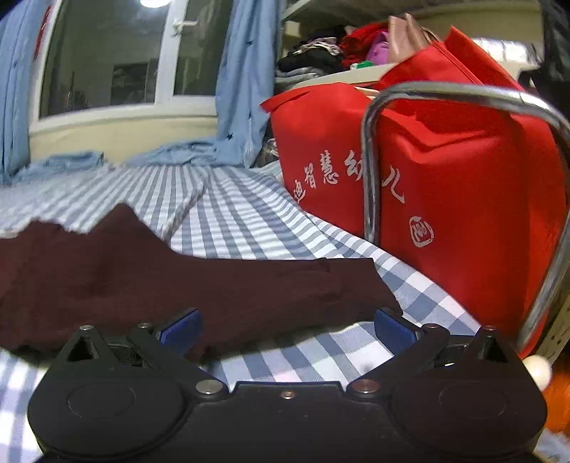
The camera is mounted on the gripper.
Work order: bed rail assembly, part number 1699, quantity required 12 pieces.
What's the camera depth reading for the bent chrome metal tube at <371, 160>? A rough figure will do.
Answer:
12 in
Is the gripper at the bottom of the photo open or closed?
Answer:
Open
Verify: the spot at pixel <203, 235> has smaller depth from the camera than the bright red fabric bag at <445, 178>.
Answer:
nope
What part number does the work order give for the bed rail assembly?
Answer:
1699
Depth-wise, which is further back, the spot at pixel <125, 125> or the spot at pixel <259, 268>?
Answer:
the spot at pixel <125, 125>
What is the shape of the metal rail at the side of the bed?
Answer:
The metal rail is a tube bent into an arch with rounded corners.
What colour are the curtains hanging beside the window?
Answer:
The curtains are light blue.
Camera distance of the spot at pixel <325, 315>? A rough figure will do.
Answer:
8 in
